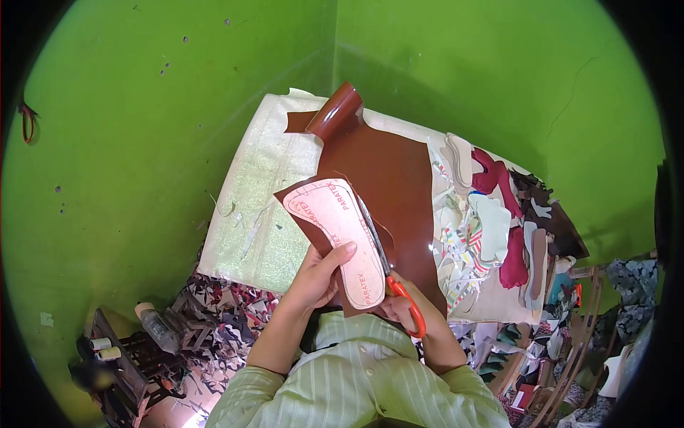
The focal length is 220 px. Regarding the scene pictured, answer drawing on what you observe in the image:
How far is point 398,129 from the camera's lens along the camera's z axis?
25.28 inches

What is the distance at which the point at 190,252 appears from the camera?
1.04 metres

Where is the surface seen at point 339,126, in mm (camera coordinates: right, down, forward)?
(9, -226, 529)

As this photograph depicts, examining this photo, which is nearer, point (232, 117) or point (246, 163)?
point (246, 163)

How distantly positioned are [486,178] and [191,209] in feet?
4.03

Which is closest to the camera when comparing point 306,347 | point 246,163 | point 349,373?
point 349,373

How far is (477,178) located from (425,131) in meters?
0.24

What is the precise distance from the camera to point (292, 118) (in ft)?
2.10

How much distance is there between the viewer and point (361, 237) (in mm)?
256

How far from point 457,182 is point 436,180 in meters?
0.07

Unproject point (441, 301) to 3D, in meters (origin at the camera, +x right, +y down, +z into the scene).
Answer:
(0.262, 0.215, 0.470)

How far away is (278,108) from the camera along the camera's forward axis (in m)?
0.63

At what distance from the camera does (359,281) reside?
0.818 feet

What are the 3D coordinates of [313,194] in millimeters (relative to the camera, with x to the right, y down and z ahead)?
(-26, -23, 248)

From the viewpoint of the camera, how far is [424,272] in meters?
0.50

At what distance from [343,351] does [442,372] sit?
199 mm

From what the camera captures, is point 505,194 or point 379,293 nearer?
point 379,293

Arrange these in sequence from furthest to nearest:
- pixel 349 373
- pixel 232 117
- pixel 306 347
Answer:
1. pixel 232 117
2. pixel 306 347
3. pixel 349 373

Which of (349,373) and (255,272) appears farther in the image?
(255,272)

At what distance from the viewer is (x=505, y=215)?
1.781 ft

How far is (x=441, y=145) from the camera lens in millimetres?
650

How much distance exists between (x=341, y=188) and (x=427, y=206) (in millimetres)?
396

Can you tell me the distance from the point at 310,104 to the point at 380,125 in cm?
24.4
